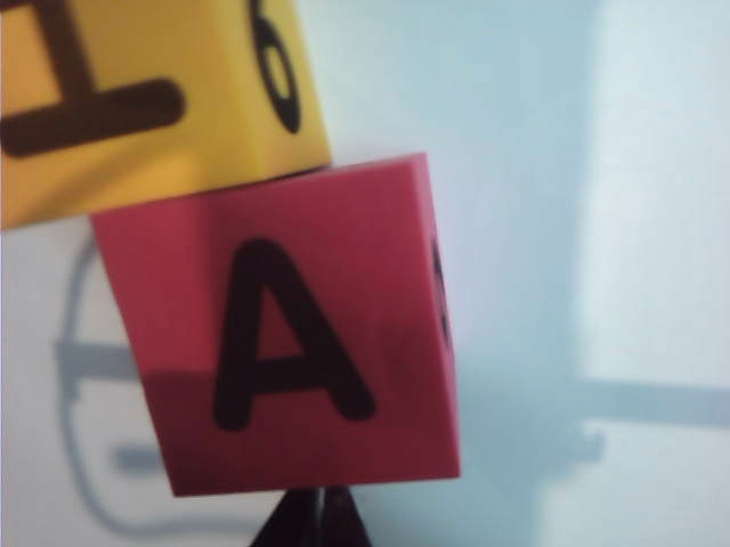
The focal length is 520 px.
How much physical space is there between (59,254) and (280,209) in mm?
93

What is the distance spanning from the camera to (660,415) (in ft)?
0.425

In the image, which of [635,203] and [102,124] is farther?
[635,203]

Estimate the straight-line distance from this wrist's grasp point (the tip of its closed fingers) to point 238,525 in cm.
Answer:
7.6

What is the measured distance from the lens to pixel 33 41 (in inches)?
2.96

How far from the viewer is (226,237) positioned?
0.258 ft

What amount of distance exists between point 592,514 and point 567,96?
107 mm

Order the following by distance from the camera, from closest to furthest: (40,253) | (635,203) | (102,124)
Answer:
(102,124)
(635,203)
(40,253)

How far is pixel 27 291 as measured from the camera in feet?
0.469

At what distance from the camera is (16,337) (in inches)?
5.80

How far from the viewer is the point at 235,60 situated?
0.244 ft

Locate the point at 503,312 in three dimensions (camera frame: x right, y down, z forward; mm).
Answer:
(33, 10, 128)

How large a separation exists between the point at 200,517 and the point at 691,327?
14.4 centimetres

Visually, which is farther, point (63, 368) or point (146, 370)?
point (63, 368)

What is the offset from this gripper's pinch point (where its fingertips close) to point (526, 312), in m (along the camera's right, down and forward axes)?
(0.047, -0.027, 0.031)

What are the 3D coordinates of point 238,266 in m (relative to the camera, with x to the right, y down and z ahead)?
(-0.020, -0.001, 0.080)

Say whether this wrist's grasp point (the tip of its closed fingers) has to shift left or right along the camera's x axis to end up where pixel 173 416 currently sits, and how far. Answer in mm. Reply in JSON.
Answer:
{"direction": "left", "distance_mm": 24}

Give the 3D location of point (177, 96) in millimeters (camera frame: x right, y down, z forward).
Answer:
(-28, -25, 74)

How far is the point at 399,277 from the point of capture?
0.078 meters

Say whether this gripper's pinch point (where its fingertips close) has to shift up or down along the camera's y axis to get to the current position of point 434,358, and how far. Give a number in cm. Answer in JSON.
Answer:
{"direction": "up", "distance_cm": 2.4}

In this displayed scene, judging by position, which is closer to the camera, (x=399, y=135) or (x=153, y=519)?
(x=399, y=135)

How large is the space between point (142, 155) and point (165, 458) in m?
0.051

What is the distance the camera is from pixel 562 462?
0.136 metres

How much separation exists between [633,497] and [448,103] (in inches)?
4.37

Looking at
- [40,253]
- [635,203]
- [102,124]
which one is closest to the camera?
[102,124]

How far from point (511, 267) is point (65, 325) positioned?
121 mm

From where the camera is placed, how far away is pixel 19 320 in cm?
14.6
